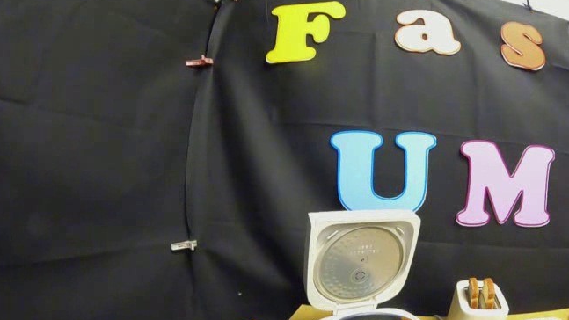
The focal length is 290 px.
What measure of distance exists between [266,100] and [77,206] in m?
0.725

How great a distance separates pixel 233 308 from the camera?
3.012 ft

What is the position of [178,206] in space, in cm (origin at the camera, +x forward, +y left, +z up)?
(91.7, 37.0, -17.0)

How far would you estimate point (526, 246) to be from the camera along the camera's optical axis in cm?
61.6

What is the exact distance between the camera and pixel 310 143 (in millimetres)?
929

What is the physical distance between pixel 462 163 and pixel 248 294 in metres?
0.907

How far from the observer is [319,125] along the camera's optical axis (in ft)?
3.031

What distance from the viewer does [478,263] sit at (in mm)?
677

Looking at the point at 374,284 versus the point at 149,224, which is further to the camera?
the point at 149,224

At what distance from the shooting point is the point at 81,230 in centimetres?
56.7

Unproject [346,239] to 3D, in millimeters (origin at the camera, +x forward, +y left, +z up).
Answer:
(493, -115, -167)

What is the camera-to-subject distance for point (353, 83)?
0.905 m

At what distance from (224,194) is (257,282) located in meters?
0.375

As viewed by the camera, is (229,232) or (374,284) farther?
(229,232)

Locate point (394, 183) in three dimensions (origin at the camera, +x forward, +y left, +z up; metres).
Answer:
(0.816, -0.338, -0.077)

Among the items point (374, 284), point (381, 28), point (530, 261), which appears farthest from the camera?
point (381, 28)

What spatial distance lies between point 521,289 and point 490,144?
1.900 feet

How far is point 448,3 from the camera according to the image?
817 mm

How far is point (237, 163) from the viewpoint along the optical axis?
38.63 inches

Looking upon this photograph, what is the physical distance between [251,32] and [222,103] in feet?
1.263

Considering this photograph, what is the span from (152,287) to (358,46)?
3.768ft

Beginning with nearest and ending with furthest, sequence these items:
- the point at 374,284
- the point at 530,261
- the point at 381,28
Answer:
the point at 374,284
the point at 530,261
the point at 381,28

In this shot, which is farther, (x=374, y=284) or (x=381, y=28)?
(x=381, y=28)
